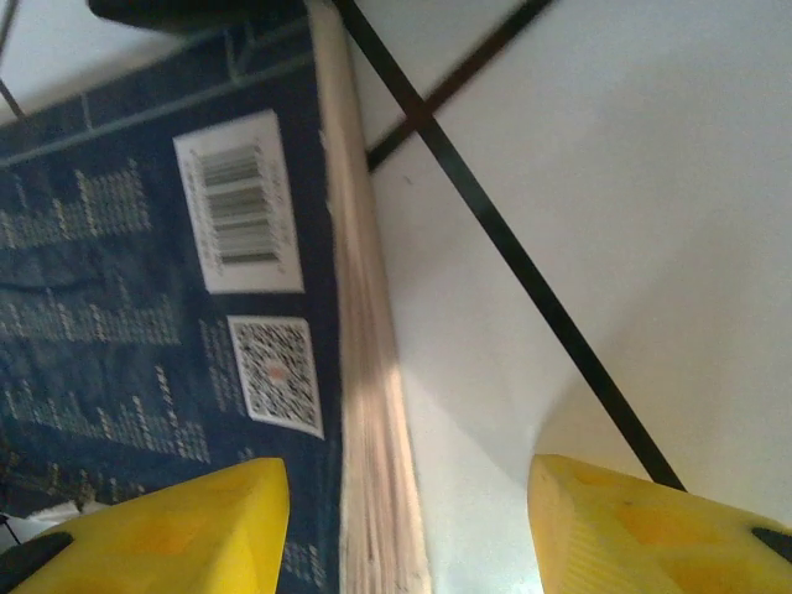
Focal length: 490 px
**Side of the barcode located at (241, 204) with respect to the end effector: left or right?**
left

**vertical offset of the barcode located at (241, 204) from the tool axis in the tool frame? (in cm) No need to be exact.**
4 up

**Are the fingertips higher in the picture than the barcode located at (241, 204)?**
no

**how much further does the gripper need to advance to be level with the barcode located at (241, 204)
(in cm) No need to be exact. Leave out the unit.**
3

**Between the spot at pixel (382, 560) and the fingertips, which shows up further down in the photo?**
the spot at pixel (382, 560)

